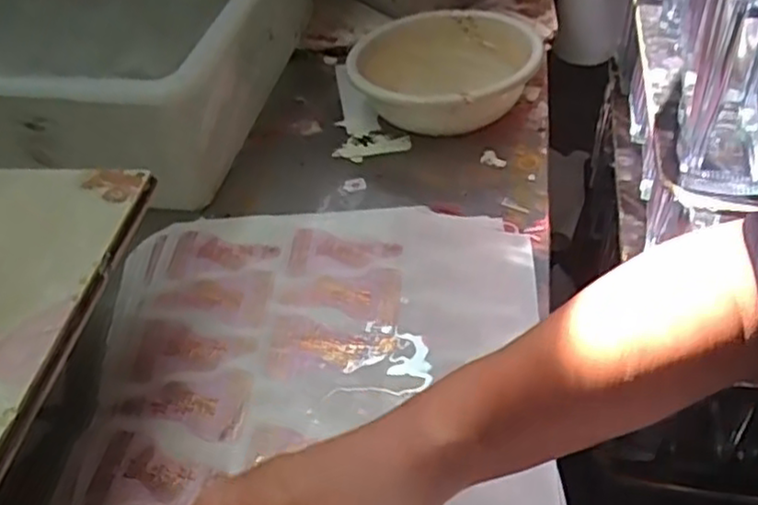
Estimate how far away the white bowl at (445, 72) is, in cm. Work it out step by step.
Opposite edges: (345, 66), (542, 60)
Physical span ≈ 20.9 cm
Span in pixels = √((542 - 345)² + (66 - 60)²) = 197 px
Focal length ≈ 710 px
Depth = focal length × physical span / span in pixels = 710 × 20.9 / 197 = 75.3 cm
